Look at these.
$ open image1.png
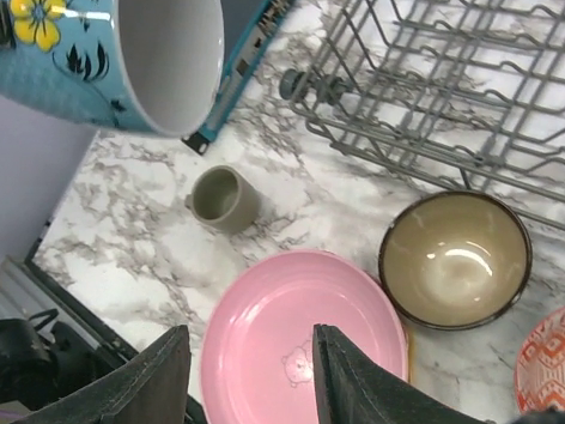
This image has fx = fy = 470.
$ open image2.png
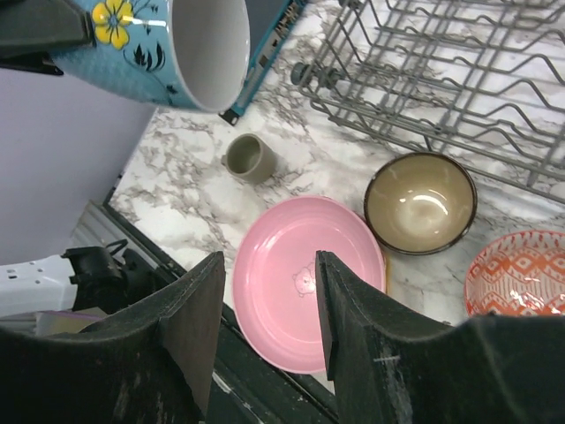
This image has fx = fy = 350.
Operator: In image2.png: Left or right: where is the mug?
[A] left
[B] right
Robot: [A] left
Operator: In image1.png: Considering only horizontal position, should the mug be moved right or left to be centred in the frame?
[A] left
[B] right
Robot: [B] right
